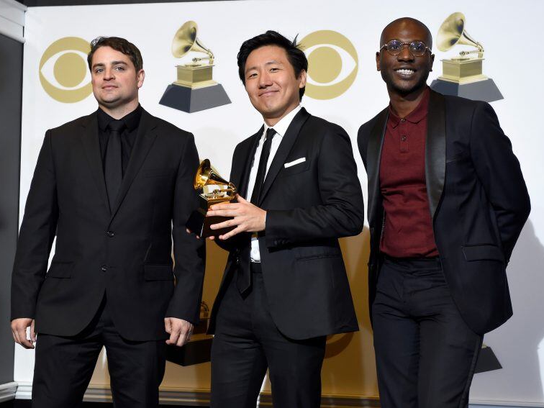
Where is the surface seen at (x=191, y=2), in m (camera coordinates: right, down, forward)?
(-0.54, -1.35, 4.32)

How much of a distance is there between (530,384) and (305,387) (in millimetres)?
2219

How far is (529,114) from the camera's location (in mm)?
3974

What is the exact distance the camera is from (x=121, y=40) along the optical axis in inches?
108

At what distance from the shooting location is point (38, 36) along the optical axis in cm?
446

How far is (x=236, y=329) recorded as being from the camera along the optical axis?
7.87 feet

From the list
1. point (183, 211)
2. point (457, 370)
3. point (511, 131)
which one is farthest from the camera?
point (511, 131)

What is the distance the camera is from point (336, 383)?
4.09m

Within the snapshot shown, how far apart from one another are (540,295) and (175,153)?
250cm

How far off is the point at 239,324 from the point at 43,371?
2.64ft

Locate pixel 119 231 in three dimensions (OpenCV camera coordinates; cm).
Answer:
(-59, 11, 250)

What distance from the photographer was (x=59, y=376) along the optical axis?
2.48 m

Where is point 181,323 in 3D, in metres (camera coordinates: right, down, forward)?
(-0.35, 0.46, 2.52)

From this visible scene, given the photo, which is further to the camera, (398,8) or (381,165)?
(398,8)

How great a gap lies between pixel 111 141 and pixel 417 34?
4.21ft

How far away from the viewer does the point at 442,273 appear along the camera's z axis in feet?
7.47

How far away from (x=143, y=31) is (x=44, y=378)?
2607 mm

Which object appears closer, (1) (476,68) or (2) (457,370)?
(2) (457,370)

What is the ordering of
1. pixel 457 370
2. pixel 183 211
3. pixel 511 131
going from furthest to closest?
pixel 511 131, pixel 183 211, pixel 457 370

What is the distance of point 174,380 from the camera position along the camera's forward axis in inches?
167

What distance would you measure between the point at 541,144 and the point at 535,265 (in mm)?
735

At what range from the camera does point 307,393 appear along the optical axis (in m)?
2.30

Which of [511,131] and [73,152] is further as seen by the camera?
[511,131]
